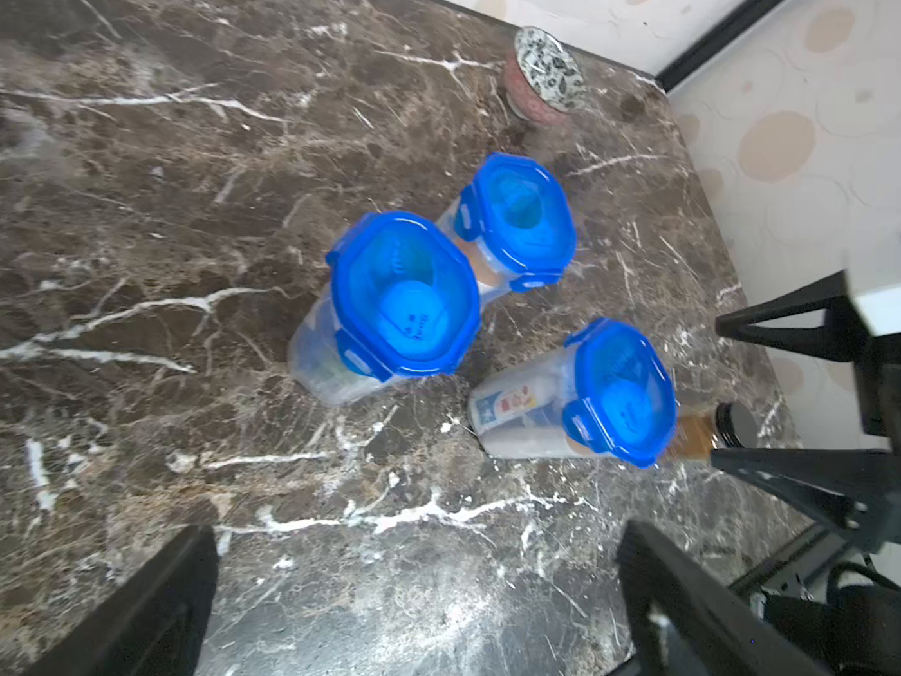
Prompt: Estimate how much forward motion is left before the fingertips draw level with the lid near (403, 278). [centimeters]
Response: 14.9cm from the fingertips.

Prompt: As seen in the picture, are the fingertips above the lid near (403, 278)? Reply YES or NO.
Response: NO.

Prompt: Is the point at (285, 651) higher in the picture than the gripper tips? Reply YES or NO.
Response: NO.

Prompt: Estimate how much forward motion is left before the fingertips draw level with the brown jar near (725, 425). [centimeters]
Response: 24.4cm from the fingertips.

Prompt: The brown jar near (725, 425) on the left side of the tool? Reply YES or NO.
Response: NO.

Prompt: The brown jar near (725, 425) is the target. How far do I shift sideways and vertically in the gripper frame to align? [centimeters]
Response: Move 28.4cm to the right and 18.5cm down.

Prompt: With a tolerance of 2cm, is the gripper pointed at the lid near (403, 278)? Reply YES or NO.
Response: YES.

